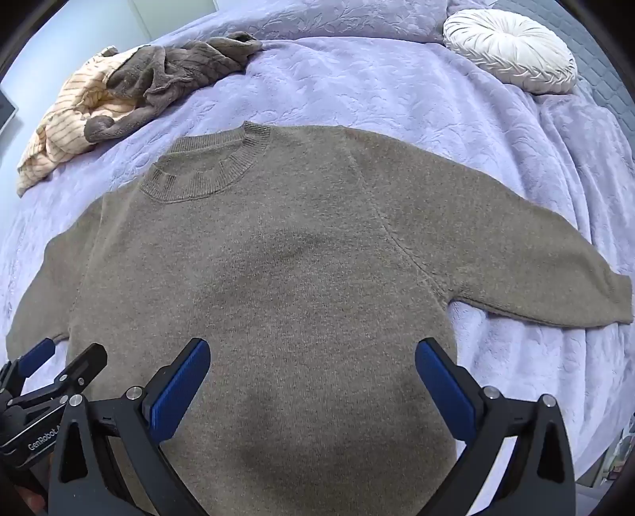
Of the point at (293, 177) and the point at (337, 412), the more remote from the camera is the point at (293, 177).
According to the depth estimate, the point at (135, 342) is 18.4 cm from the camera.
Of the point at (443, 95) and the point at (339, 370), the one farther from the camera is the point at (443, 95).
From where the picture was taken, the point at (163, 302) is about 19.5 cm away.
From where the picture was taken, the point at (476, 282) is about 18.9 cm away.
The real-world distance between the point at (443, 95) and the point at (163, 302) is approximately 44.6 cm.
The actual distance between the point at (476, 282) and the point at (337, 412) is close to 16.6 cm.
